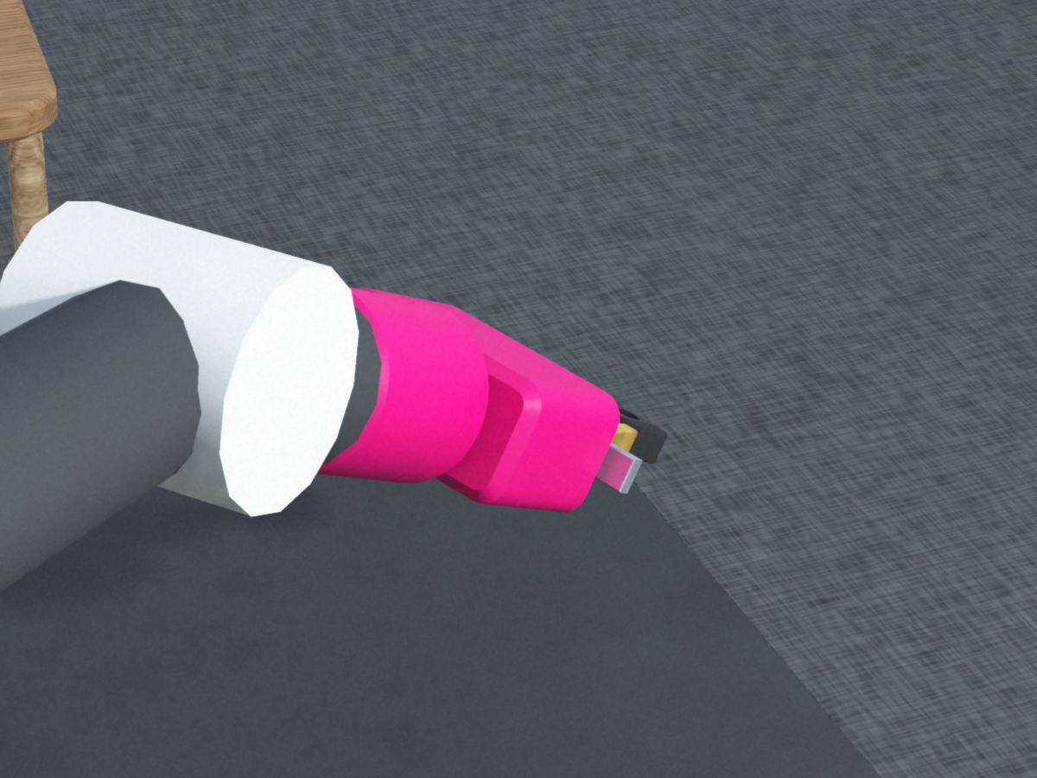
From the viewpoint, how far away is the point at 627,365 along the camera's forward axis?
3039mm

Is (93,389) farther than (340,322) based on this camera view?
No

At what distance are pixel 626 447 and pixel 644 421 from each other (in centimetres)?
3.2

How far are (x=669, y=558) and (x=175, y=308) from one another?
1.451 ft

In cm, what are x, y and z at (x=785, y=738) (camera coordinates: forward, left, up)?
(125.3, -10.3, -13.4)

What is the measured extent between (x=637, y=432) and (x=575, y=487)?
7.9cm

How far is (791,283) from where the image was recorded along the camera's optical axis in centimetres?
317.2

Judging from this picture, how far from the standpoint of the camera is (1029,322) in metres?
3.112

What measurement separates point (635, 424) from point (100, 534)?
0.274 m

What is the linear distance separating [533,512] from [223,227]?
1.910 m

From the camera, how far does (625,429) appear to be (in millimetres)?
1198

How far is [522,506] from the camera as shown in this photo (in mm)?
1117

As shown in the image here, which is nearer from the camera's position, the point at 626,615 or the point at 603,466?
the point at 603,466

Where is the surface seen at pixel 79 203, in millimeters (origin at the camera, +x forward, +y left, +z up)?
(1001, 135, 57)

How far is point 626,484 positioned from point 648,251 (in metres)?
2.092

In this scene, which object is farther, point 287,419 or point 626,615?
point 626,615

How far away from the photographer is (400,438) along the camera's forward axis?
1.060m

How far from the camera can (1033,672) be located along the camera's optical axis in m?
2.632

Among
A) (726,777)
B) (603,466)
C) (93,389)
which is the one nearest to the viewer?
(93,389)

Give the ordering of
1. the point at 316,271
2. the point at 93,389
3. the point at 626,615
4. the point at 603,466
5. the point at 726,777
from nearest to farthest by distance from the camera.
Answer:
the point at 93,389 < the point at 316,271 < the point at 603,466 < the point at 726,777 < the point at 626,615

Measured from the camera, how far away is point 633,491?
1400 millimetres

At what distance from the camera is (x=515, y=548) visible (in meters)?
1.363

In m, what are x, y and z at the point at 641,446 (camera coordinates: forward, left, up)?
(1.211, -0.046, -0.021)
